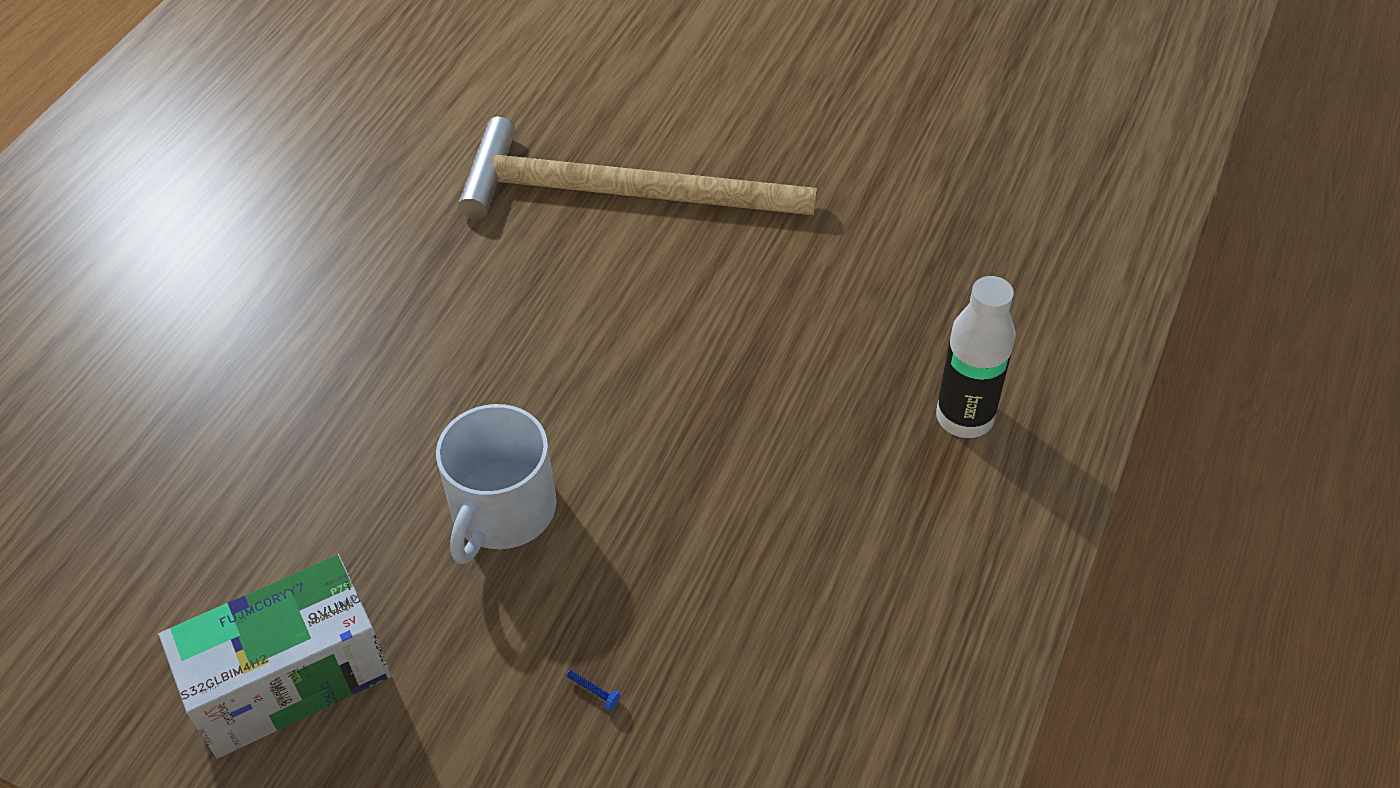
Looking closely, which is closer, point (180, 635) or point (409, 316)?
point (180, 635)

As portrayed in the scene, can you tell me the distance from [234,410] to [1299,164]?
1894mm

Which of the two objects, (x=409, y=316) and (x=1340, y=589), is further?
(x=1340, y=589)

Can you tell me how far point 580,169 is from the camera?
1.331m

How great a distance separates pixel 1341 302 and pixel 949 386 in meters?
1.365

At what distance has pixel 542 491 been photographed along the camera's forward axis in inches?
42.87

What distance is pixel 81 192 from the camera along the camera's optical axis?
1356 mm

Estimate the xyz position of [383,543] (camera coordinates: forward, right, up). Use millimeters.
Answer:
(1117, -243, -115)

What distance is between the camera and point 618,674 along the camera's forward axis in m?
1.048

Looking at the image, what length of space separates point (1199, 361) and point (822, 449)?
1.201 m

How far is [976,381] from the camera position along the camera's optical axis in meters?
1.115

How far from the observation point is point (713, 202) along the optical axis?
1.324 m

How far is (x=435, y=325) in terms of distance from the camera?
1.251 meters

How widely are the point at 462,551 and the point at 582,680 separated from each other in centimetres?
12.8

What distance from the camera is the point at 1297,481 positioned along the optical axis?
204.0cm

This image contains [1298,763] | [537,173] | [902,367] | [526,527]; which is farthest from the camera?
[1298,763]

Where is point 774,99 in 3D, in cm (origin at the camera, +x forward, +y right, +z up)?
(142.5, 7.3, 28.8)
